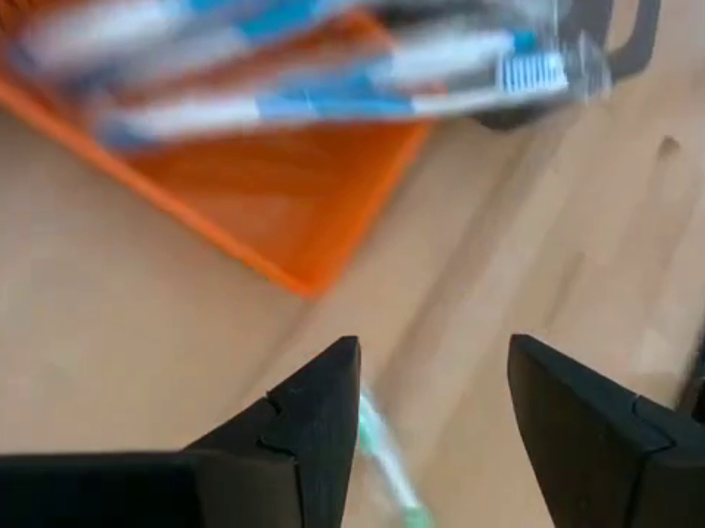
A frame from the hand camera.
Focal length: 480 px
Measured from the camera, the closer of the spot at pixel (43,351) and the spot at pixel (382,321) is the spot at pixel (43,351).
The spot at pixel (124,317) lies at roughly 203 mm from the camera.
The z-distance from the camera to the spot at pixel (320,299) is 230 mm.
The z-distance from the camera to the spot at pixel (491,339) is 254 mm.
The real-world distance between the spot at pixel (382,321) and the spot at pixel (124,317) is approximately 115 mm.
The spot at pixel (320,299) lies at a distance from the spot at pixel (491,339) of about 96 mm.
